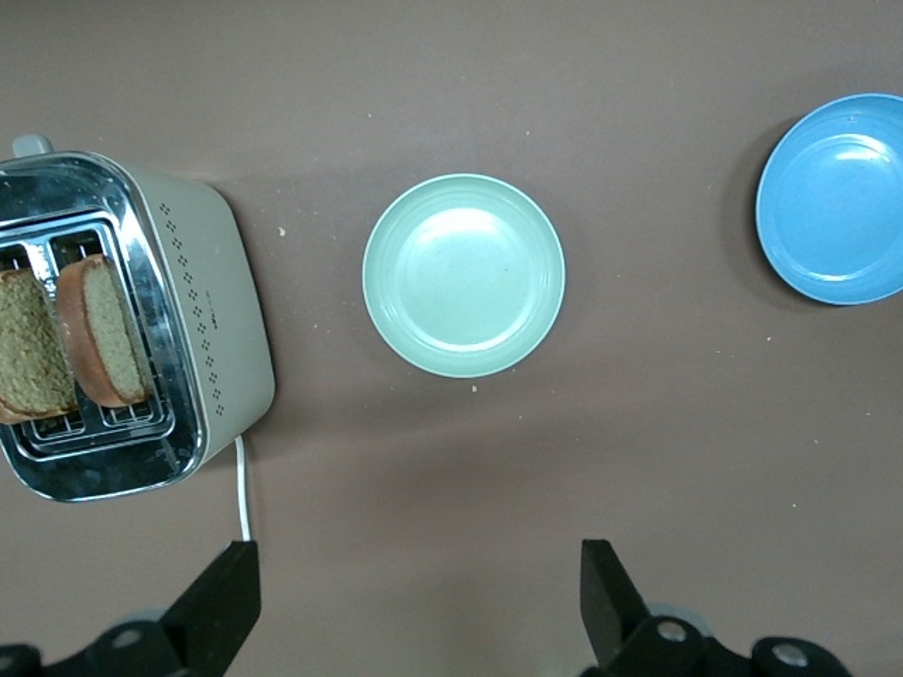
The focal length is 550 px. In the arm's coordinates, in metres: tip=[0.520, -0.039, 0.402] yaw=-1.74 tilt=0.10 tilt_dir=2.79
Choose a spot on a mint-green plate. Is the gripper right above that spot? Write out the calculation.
Mint-green plate: at (463, 277)
Spot straight below the gripper: (453, 330)
Offset right in the picture: about 0.011 m
Offset up in the picture: about 0.055 m
Picture right, in the arm's axes = (cos(yaw), sin(yaw)) = (cos(-1.74), sin(-1.74)) = (-0.168, -0.986)
Picture up, in the arm's axes = (-sin(yaw), cos(yaw)) = (0.986, -0.168)
Move = offset right * picture right + offset up * picture up = 0.011 * (-0.168, -0.986) + 0.055 * (0.986, -0.168) = (0.052, -0.020) m
Goal = tip + move = (0.520, -0.039) + (0.052, -0.020) = (0.572, -0.059) m
Distance to move = sqrt(0.052^2 + (-0.020)^2) = 0.056 m
Lined up (within 0.02 m)? 0.056 >= 0.02, so no
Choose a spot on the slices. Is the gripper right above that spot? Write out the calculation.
Slices: at (99, 332)
Spot straight below the gripper: (453, 330)
Offset right in the picture: about -0.228 m
Offset up in the picture: about 0.037 m
Picture right, in the arm's axes = (cos(yaw), sin(yaw)) = (cos(-1.74), sin(-1.74)) = (-0.168, -0.986)
Picture up, in the arm's axes = (-sin(yaw), cos(yaw)) = (0.986, -0.168)
Move = offset right * picture right + offset up * picture up = -0.228 * (-0.168, -0.986) + 0.037 * (0.986, -0.168) = (0.075, 0.219) m
Goal = tip + move = (0.520, -0.039) + (0.075, 0.219) = (0.595, 0.180) m
Distance to move = sqrt(0.075^2 + 0.219^2) = 0.231 m
Lined up (within 0.02 m)? 0.231 >= 0.02, so no
